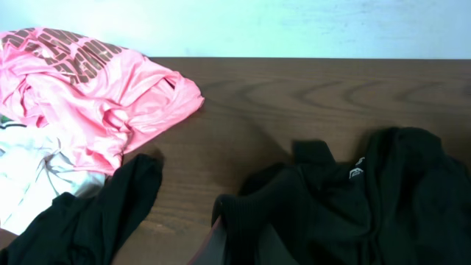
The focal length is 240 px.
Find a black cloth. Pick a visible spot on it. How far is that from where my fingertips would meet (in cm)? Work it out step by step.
Where the fingertips would meet: pixel (234, 217), depth ≈ 9.5 cm
Black cloth: pixel (76, 235), depth ≈ 28.9 cm
Forward = object depth - fingertip depth = 28.9 - 9.5 = 19.4 cm
Right of the fingertips ≈ -19.6 cm
Down from the fingertips ≈ 9.1 cm
Total distance = sqrt(forward^2 + right^2 + down^2) = sqrt(19.4^2 + (-19.6)^2 + 9.1^2) = 29.0 cm
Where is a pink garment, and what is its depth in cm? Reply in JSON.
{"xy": [84, 87], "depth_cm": 43.3}
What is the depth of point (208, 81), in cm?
47.9
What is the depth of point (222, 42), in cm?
47.8
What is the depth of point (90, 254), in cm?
28.9
